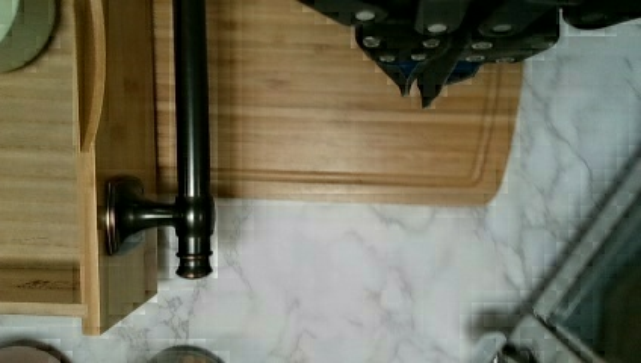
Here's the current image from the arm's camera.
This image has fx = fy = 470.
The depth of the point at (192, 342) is 42.3 cm.
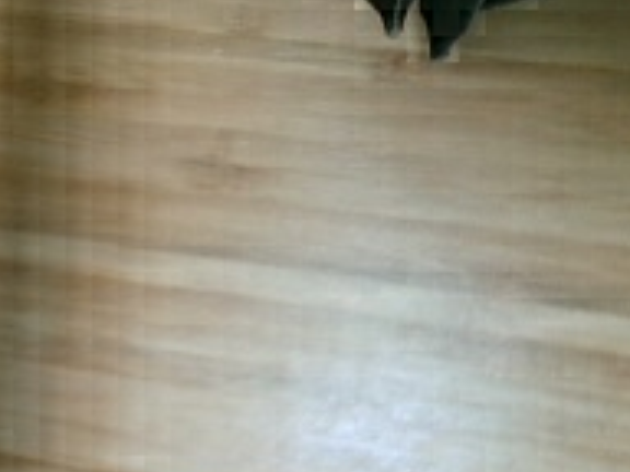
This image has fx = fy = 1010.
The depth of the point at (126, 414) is 22.9 cm.
